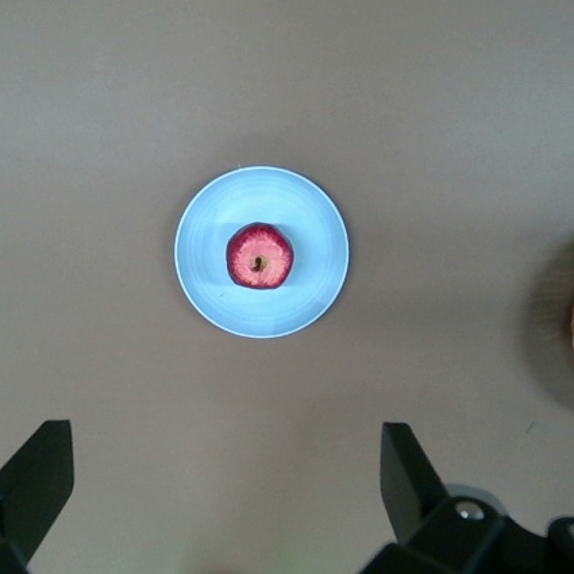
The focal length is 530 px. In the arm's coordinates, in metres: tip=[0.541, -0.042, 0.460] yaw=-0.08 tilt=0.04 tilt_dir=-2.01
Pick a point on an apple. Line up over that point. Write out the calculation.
Apple: pixel (259, 253)
Spot straight below the gripper: (255, 269)
Error right in the image ≈ 0.006 m
Error up in the image ≈ 0.017 m
Image right, in the arm's axes = (cos(yaw), sin(yaw)) = (cos(-0.08), sin(-0.08)) = (0.997, -0.080)
Image up, in the arm's axes = (-sin(yaw), cos(yaw)) = (0.080, 0.997)
Move = error right × image right + error up × image up = 0.006 × (0.997, -0.080) + 0.017 × (0.080, 0.997) = (0.007, 0.016) m
Target = tip + move = (0.541, -0.042) + (0.007, 0.016) = (0.548, -0.026) m
Length of the move = √(0.007² + 0.016²) = 0.017 m
Lined up to begin with (within 0.02 m)? 0.017 < 0.02, so yes
